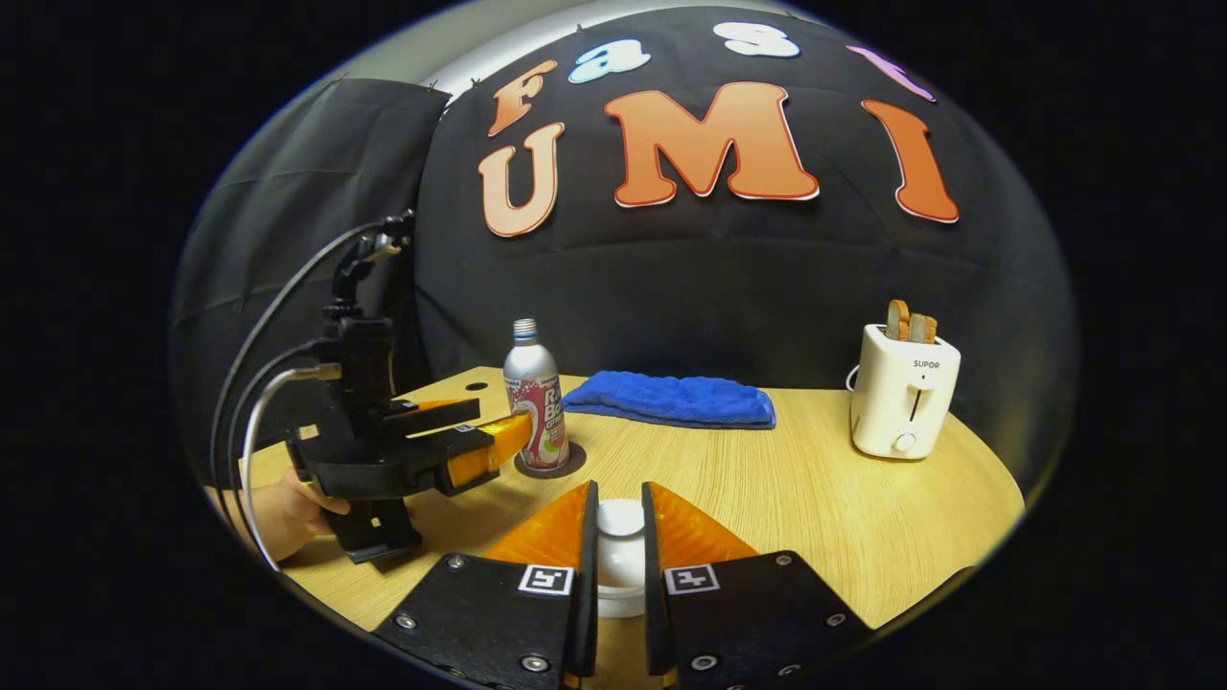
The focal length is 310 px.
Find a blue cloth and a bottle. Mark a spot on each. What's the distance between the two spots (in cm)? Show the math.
Blue cloth: at (701, 403), depth ≈ 45.9 cm
Bottle: at (530, 370), depth ≈ 29.4 cm
Gap in the image plane ≈ 22.8 cm
Depth gap = 45.9 − 29.4 = 16.5 cm
Straight-line distance = √(gap in the image plane² + depth gap²) = √(22.8² + 16.5²) = 28.1 cm
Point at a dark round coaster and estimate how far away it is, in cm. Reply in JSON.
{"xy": [577, 458], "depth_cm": 36.7}
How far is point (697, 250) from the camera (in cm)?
49.9
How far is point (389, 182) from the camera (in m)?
0.64
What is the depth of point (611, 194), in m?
0.53
